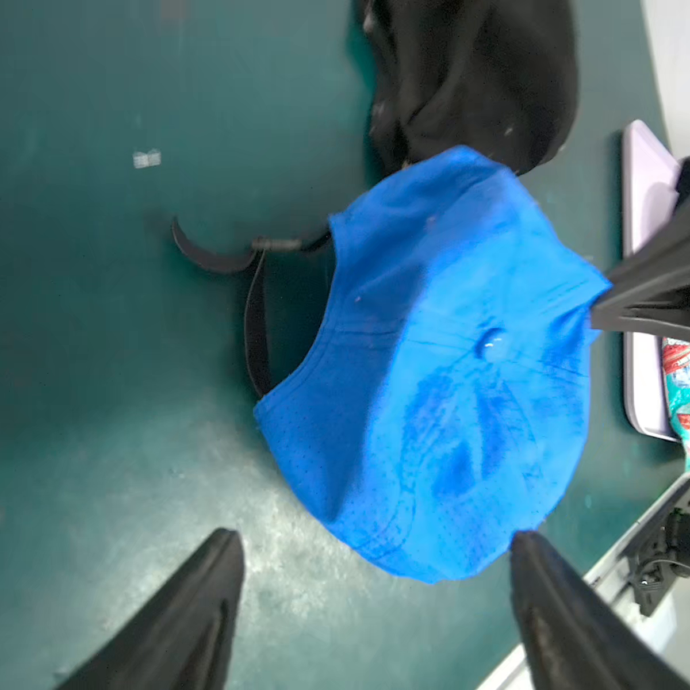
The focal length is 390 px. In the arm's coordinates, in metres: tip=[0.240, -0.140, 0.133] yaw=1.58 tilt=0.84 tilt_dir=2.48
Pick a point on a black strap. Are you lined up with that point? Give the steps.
Black strap: at (226, 264)
Going straight down, the gripper lands at: (236, 474)
Offset right in the image ≈ -0.011 m
Offset up in the image ≈ 0.100 m
Image right, in the arm's axes = (cos(yaw), sin(yaw)) = (cos(1.58), sin(1.58)) = (-0.009, 1.000)
Image up, in the arm's axes = (-sin(yaw), cos(yaw)) = (-1.000, -0.009)
Move = offset right × image right + offset up × image up = -0.011 × (-0.009, 1.000) + 0.100 × (-1.000, -0.009) = (-0.100, -0.012) m
New position = tip + move = (0.240, -0.140) + (-0.100, -0.012) = (0.140, -0.152) m
Distance to move = √((-0.100)² + (-0.012)²) = 0.101 m
Lined up (within 0.02 m)? 0.101 ≥ 0.02, so no
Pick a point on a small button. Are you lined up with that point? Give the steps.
Small button: at (491, 348)
Going straight down, the gripper lands at: (236, 474)
Offset right in the image ≈ 0.052 m
Offset up in the image ≈ 0.052 m
Image right, in the arm's axes = (cos(yaw), sin(yaw)) = (cos(1.58), sin(1.58)) = (-0.009, 1.000)
Image up, in the arm's axes = (-sin(yaw), cos(yaw)) = (-1.000, -0.009)
Move = offset right × image right + offset up × image up = 0.052 × (-0.009, 1.000) + 0.052 × (-1.000, -0.009) = (-0.052, 0.052) m
New position = tip + move = (0.240, -0.140) + (-0.052, 0.052) = (0.188, -0.088) m
Distance to move = √((-0.052)² + 0.052²) = 0.074 m
Lined up (within 0.02 m)? 0.074 ≥ 0.02, so no
